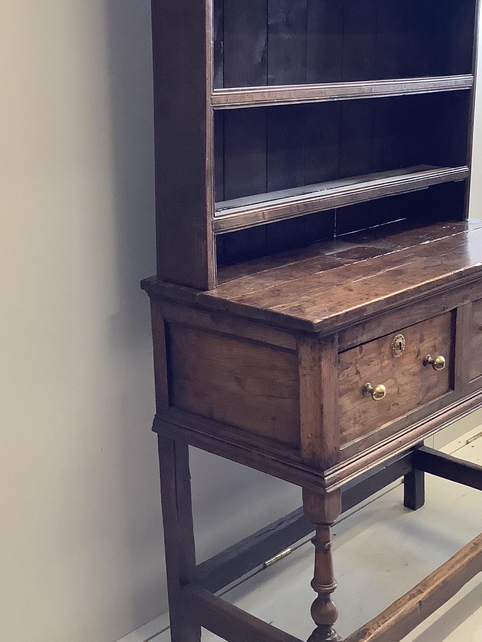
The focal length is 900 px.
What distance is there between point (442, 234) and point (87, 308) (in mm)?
945

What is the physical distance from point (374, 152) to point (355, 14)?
38 cm

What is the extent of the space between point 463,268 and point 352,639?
815 mm

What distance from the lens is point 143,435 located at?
7.12 ft

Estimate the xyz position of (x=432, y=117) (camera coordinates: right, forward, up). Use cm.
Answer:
(54, 248, 57)

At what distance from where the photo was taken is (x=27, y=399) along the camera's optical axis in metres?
1.91

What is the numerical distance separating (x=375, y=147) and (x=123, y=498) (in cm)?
112

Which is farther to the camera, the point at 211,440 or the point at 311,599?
the point at 311,599

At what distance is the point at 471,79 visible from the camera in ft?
7.70

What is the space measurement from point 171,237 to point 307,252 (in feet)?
1.37

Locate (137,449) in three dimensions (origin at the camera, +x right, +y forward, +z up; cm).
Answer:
(-25, 217, -30)

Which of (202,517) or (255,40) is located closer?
(255,40)

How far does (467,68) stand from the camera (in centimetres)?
236

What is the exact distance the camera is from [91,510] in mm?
2095

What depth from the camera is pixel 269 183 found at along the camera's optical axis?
214cm

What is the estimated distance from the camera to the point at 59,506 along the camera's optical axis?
2.02 m

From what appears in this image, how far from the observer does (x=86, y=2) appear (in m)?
1.82

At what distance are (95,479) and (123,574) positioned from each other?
0.27 metres

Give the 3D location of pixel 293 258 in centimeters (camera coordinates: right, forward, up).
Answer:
(12, 208, 15)

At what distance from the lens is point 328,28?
2.18 meters
